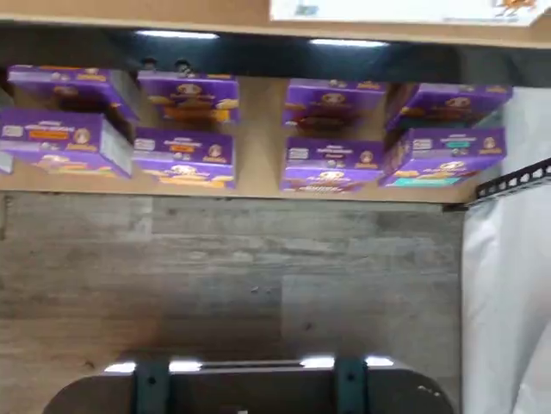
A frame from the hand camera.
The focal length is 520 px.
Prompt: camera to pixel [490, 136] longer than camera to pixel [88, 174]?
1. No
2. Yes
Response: 1. No

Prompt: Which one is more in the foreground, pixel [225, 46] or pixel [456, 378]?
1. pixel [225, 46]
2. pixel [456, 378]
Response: 1. pixel [225, 46]

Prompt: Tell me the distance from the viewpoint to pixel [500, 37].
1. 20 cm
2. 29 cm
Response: 2. 29 cm

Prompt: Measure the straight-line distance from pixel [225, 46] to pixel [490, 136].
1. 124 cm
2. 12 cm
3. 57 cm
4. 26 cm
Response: 3. 57 cm

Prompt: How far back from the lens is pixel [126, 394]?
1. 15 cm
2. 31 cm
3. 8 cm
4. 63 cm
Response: 4. 63 cm

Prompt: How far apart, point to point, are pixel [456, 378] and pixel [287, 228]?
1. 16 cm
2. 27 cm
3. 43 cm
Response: 3. 43 cm

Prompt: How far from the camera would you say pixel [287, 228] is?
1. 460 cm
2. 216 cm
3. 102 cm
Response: 3. 102 cm

